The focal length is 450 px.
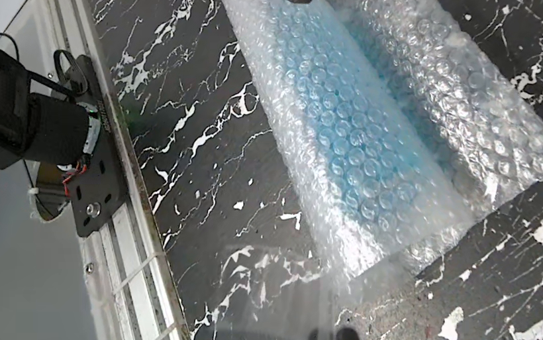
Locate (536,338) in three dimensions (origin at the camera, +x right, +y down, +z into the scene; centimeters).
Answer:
(14.2, 8.3, 23.2)

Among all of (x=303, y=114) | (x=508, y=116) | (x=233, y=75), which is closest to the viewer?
(x=508, y=116)

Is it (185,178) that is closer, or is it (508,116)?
(508,116)

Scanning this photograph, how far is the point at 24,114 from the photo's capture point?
17.24 inches

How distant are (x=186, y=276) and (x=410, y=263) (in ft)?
0.664

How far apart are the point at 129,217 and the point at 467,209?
0.329m

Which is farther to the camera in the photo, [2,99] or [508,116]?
[2,99]

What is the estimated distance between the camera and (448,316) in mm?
262

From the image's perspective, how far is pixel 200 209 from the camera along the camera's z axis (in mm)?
405

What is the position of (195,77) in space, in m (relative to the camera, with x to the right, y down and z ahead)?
(-0.071, -0.085, 0.439)

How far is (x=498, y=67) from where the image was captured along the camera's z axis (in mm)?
258

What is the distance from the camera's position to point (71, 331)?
0.483m

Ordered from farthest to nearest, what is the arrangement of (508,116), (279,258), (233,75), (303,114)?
(233,75)
(279,258)
(303,114)
(508,116)

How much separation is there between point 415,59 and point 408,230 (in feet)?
0.383

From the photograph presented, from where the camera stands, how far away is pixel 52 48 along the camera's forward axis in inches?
24.40

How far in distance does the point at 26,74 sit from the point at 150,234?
184 millimetres

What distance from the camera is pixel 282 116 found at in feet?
0.928

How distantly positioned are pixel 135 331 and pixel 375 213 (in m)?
0.279

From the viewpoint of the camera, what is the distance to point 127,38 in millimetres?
524

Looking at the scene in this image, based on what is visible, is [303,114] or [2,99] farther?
[2,99]

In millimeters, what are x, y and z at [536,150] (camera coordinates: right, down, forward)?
(146, -9, 227)

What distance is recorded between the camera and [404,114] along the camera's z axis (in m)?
0.274
